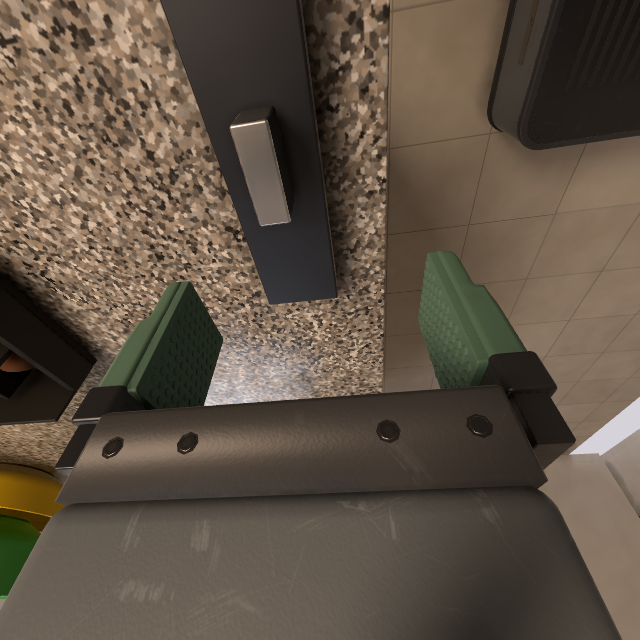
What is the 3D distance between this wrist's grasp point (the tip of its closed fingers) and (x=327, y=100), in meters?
0.157

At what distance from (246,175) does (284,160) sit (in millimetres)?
34

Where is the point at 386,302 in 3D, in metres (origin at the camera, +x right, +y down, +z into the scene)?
(0.311, -0.082, 1.385)

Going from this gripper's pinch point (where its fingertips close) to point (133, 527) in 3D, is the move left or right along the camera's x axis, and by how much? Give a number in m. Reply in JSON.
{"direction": "left", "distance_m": 0.030}

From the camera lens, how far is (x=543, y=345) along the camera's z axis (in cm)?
160.6

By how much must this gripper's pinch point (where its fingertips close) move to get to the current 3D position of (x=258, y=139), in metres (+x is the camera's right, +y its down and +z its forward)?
(-0.030, -0.091, 0.032)

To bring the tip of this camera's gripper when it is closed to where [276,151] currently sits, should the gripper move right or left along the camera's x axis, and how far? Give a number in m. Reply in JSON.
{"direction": "left", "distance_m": 0.021}

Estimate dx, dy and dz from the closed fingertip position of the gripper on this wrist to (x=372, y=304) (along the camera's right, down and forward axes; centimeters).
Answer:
(6.3, -0.9, 20.4)

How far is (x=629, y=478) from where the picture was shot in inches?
97.12

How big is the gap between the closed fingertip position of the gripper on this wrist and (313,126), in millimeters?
128

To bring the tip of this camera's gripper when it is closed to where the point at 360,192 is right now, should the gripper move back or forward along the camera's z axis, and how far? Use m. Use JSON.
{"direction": "forward", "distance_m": 0.114}

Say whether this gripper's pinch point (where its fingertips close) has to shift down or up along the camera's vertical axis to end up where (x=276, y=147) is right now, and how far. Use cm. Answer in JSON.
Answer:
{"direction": "up", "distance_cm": 9.2}

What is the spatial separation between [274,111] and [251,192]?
0.049 meters

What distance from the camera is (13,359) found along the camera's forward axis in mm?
348

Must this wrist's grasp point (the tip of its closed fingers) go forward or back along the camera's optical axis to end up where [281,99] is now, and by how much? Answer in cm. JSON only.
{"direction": "forward", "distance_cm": 4.7}

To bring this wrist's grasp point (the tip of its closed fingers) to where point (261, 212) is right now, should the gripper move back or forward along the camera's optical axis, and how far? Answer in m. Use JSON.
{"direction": "forward", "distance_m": 0.062}

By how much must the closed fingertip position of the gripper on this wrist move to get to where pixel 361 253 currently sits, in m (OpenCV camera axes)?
(0.044, -0.056, 0.156)

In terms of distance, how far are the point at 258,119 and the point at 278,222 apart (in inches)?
2.29

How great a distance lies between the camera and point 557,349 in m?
1.630

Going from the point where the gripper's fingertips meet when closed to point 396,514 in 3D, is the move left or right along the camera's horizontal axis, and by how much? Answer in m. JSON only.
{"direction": "right", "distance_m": 0.017}
